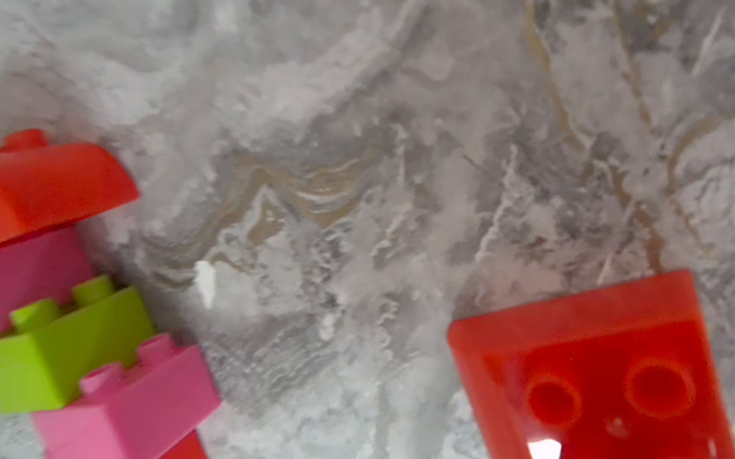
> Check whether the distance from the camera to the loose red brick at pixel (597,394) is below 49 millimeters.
No
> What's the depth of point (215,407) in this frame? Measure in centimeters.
About 15.2 centimeters
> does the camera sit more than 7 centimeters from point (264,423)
Yes
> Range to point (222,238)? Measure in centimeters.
About 13.6 centimeters
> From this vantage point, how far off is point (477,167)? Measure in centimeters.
About 9.8 centimeters
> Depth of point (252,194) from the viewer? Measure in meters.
About 0.127 meters
